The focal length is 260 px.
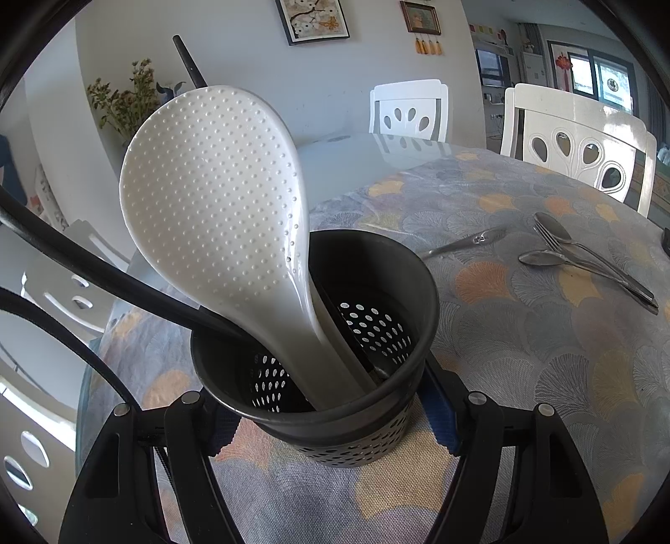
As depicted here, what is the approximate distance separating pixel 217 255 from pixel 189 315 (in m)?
0.02

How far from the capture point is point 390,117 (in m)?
0.76

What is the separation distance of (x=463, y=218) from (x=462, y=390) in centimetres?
21.7

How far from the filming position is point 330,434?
2.49 inches

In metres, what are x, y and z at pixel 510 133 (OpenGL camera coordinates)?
(0.397, 0.324, -0.397)

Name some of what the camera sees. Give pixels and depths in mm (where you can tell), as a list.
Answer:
- fork [557, 246]
- white dimpled rice paddle [214, 197]: 76 mm
- separate metal utensil [465, 244]: 213 mm
- black perforated utensil holder [335, 419]: 55 mm
- black-handled utensil [189, 59]

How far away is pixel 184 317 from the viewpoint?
0.07 meters

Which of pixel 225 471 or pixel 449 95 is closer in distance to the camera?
pixel 225 471

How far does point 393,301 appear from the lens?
4.03 inches

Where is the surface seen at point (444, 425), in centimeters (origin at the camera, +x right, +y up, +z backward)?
(4.1, -5.3, -7.6)

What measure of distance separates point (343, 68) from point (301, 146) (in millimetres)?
422

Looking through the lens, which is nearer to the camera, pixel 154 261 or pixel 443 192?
pixel 154 261

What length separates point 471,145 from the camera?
52.37 inches

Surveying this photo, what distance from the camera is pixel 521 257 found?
0.595 feet

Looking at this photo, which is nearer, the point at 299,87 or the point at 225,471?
the point at 225,471

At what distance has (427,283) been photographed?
0.08m

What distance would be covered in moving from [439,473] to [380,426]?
0.204ft

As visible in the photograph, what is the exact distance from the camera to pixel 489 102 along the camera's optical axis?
2.81m
